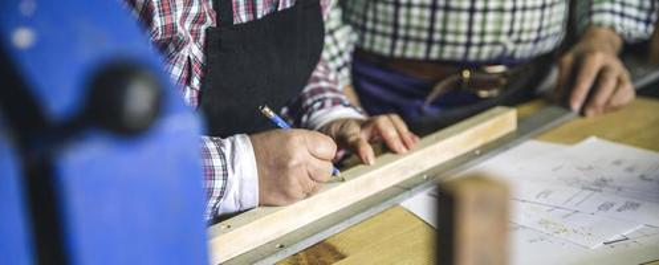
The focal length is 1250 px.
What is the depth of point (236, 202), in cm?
141.6
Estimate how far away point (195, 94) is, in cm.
155.6
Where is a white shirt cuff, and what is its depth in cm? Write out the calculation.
Pixel: (240, 175)
Edge pixels: (240, 211), (241, 134)
Span in pixels = sqrt((241 - 240)^2 + (211 - 134)^2) = 77 px
Real span ≈ 8.8 cm
Distance from the camera = focal length * real span / span in pixels = 1250 * 8.8 / 77 = 142.9 cm
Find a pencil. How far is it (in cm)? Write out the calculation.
Pixel: (285, 127)
Edge pixels: (259, 106), (342, 178)
Span in pixels = sqrt((342 - 259)^2 + (178 - 106)^2) = 110 px
Real span ≈ 13.7 cm
Distance from the camera = focal length * real span / span in pixels = 1250 * 13.7 / 110 = 155.7 cm
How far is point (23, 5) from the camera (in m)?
0.986
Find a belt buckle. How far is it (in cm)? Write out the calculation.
Pixel: (484, 80)
Edge pixels: (459, 82), (507, 78)
Span in pixels = sqrt((507 - 459)^2 + (82 - 78)^2) = 48 px
Real span ≈ 7.8 cm
Distance from the camera = focal length * real span / span in pixels = 1250 * 7.8 / 48 = 203.1 cm
